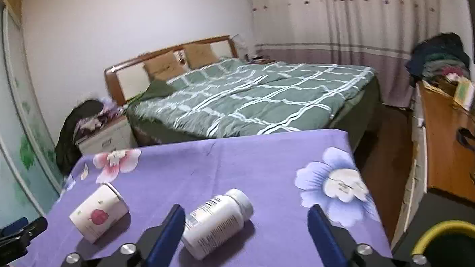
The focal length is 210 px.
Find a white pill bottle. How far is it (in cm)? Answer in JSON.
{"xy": [219, 223], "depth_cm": 19.6}
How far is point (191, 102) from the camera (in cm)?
132.9
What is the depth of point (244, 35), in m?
2.932
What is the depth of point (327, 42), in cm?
239.8
